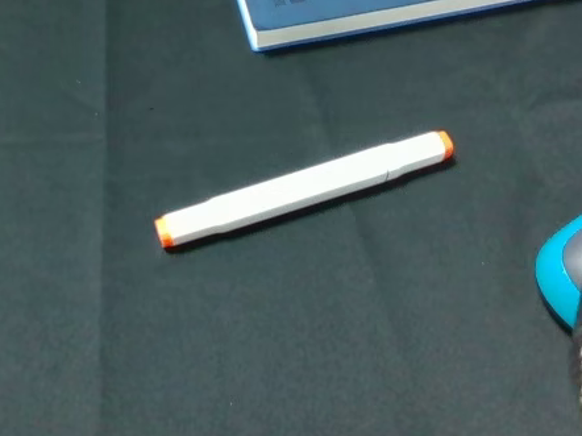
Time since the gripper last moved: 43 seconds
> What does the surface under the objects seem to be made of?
Fabric
> How far does the pen at x=303, y=191 extend at its longest? Report lengths in mm.
151 millimetres
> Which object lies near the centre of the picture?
A marker pen
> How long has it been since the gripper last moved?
It has been 43 seconds since the gripper last moved.
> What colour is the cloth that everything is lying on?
Dark grey or black
> Edge to edge, how wide is the pen at x=303, y=191? Report lengths in mm.
18 millimetres
